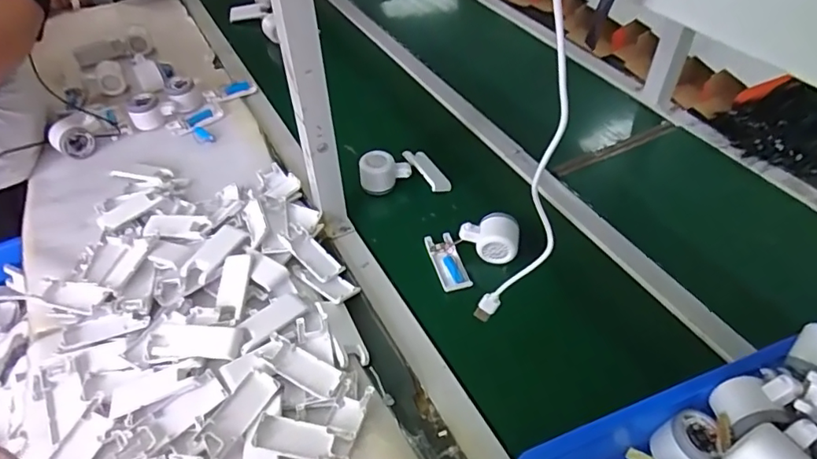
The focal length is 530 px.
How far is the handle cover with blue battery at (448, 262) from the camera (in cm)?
76.0
